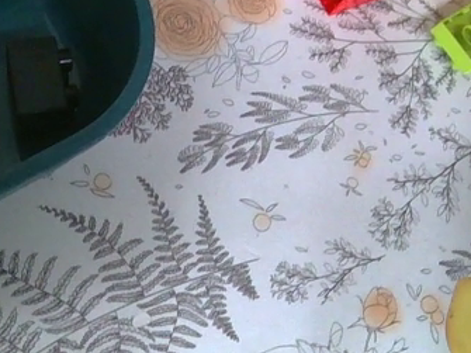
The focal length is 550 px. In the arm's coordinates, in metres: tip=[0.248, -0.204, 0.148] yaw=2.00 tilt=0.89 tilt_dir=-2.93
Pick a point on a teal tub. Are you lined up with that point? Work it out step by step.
Teal tub: pixel (117, 13)
Where the gripper would land, going straight down: (85, 335)
Error right in the image: about 0.000 m
Error up in the image: about 0.110 m
Image right, in the arm's axes = (cos(yaw), sin(yaw)) = (cos(2.00), sin(2.00)) = (-0.416, 0.909)
Image up, in the arm's axes = (-sin(yaw), cos(yaw)) = (-0.909, -0.416)
Move = error right * image right + error up * image up = 0.000 * (-0.416, 0.909) + 0.110 * (-0.909, -0.416) = (-0.100, -0.046) m
Target = tip + move = (0.248, -0.204) + (-0.100, -0.046) = (0.148, -0.250) m
Distance to move = sqrt((-0.100)^2 + (-0.046)^2) = 0.110 m
Lined up (within 0.02 m)? 0.110 >= 0.02, so no
